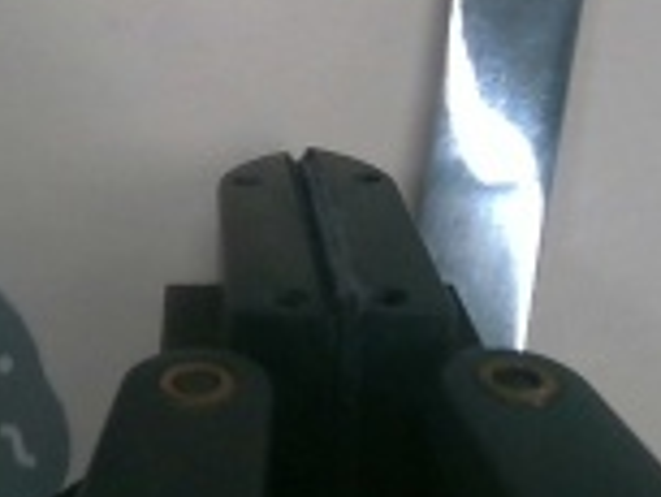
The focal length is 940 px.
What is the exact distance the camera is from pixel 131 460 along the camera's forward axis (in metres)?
0.062

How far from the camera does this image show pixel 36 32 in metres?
0.114

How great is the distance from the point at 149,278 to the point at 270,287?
3.8 cm

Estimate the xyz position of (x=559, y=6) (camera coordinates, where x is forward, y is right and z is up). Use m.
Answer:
(0.116, 0.027, 0.029)

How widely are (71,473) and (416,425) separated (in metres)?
0.051

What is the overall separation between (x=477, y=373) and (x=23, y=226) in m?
0.063

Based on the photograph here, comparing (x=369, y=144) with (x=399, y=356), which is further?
(x=369, y=144)

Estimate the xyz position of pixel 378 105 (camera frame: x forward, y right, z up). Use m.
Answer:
(0.115, 0.005, 0.017)

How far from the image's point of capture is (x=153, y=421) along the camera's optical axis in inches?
2.61

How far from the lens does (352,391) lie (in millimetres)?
78

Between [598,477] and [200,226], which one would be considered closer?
[598,477]

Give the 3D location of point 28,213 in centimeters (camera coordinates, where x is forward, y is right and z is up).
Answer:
(11.3, -3.7, 0.4)

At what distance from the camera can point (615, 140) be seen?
11.5 centimetres

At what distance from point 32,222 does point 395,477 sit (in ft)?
0.188

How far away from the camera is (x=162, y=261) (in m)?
0.113

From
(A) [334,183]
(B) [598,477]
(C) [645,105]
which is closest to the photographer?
(B) [598,477]

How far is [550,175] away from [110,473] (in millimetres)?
71

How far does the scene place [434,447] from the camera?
0.074 meters

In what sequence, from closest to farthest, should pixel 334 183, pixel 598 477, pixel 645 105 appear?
pixel 598 477
pixel 334 183
pixel 645 105

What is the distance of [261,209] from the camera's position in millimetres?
88

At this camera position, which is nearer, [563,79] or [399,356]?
[399,356]

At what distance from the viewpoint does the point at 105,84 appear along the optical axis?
11.4 centimetres
